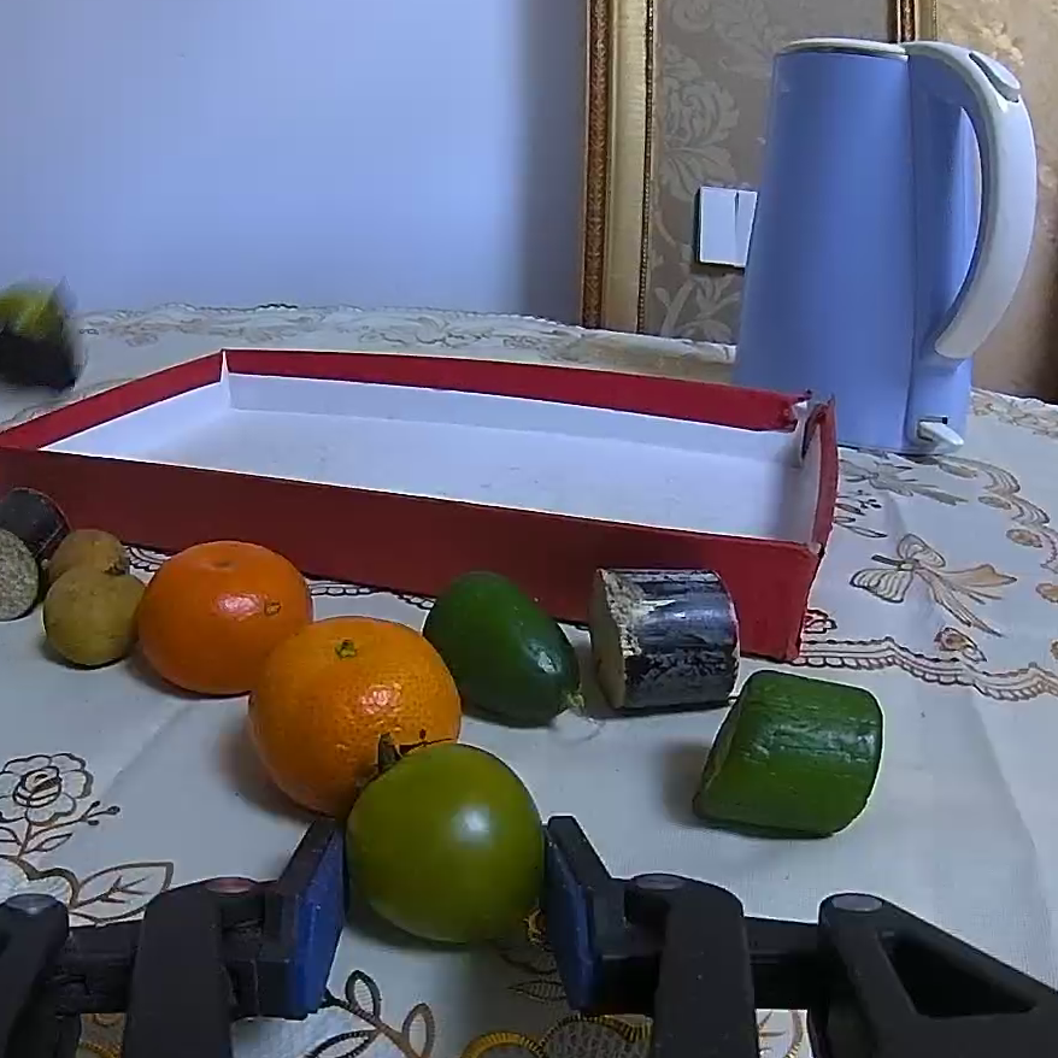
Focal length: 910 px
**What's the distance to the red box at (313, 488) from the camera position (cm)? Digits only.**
27

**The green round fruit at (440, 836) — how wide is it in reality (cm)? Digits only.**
3

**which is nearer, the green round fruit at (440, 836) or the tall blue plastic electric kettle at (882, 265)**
green round fruit

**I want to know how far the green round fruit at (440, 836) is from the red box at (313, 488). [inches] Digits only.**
7

